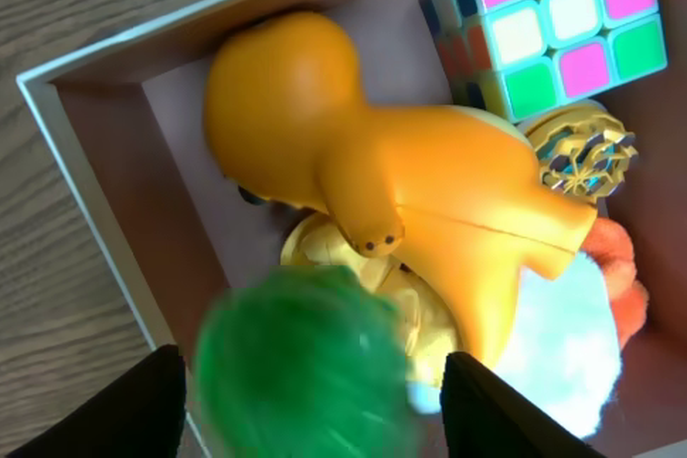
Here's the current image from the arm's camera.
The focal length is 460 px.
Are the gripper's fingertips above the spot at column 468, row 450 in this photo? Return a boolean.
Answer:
True.
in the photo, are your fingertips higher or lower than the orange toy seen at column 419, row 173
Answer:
The fingertips are lower in the photo.
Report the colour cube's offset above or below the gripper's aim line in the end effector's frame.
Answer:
Offset is 6.1 cm up.
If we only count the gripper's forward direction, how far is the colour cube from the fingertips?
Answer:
About 8.7 cm.
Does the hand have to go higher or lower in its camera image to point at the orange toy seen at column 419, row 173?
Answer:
Up, in the camera frame.
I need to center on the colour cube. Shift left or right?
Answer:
That's right.
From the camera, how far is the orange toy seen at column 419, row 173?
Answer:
Estimated at 13.3 cm.
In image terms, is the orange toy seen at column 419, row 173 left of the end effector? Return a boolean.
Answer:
False
